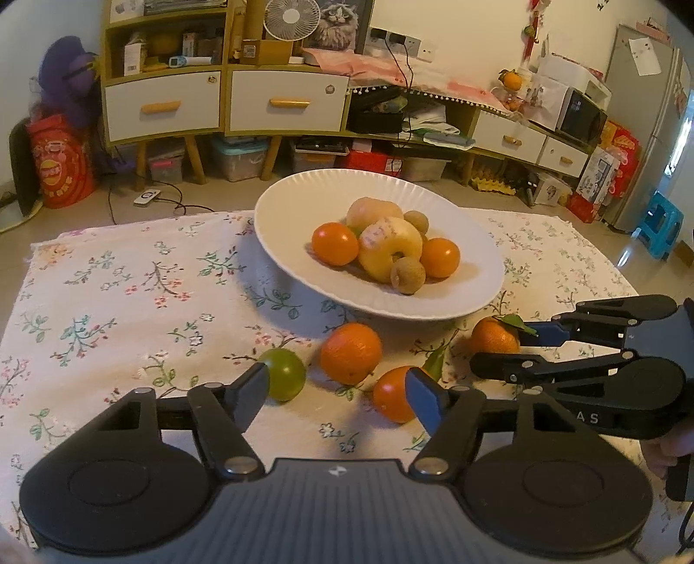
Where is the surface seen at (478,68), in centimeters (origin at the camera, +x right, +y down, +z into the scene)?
(66.3, -107.0, 112.6)

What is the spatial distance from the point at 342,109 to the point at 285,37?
325mm

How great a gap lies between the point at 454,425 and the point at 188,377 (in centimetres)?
15.6

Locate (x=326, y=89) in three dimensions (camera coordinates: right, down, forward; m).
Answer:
(-0.032, -0.645, 0.857)

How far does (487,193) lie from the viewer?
1345mm

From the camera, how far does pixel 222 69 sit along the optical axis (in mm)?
715

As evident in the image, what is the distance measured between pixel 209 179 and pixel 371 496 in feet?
3.79

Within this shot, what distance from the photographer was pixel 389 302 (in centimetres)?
20.5

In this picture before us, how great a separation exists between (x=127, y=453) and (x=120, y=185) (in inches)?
47.36

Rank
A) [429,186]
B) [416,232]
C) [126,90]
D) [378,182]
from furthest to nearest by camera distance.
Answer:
[429,186] → [126,90] → [378,182] → [416,232]

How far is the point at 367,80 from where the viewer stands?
0.86 metres

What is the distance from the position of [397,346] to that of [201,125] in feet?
3.06

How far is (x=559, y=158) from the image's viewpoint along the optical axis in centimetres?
128.4

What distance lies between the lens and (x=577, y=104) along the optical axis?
1.02 metres

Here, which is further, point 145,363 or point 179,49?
point 179,49

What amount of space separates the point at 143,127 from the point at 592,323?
1.09 meters

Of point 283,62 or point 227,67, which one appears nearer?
point 227,67

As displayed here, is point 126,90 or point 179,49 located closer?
point 126,90

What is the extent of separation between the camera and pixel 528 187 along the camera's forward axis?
1.36m

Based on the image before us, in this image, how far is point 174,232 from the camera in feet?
0.88

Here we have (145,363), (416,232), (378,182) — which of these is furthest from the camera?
(378,182)

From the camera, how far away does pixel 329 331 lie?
8.81 inches

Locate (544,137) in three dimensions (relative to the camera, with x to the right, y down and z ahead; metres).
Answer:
(0.996, -0.765, 1.176)
